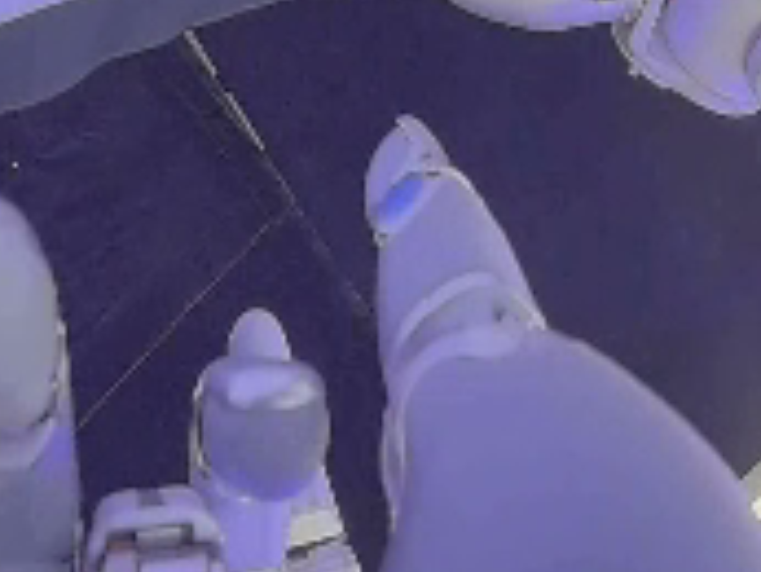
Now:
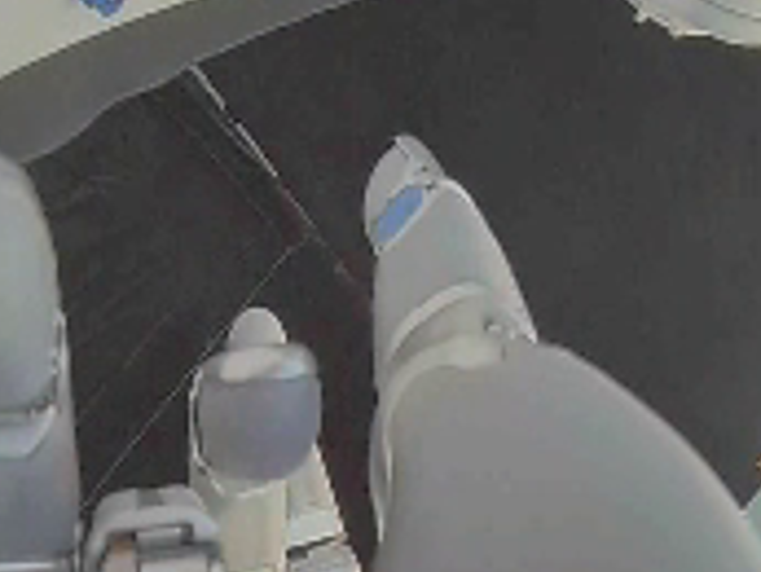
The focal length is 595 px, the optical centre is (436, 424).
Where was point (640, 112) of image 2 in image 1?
[624, 120]
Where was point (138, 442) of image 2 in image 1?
[111, 396]
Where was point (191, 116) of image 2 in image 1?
[182, 80]
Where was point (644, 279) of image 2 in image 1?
[618, 284]
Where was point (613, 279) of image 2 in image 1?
[588, 281]
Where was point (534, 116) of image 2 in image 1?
[520, 114]
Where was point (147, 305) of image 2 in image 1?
[127, 262]
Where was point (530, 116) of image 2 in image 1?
[516, 114]
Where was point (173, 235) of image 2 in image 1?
[158, 196]
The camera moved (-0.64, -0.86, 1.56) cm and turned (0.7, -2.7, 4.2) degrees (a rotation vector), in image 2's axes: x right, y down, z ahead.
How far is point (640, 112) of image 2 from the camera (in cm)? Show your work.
In image 1: (624, 120)
Lens distortion: too large to triangulate
Depth ≈ 93.7 cm
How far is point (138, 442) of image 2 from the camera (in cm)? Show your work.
In image 1: (111, 396)
Lens distortion: too large to triangulate
Depth ≈ 73.7 cm
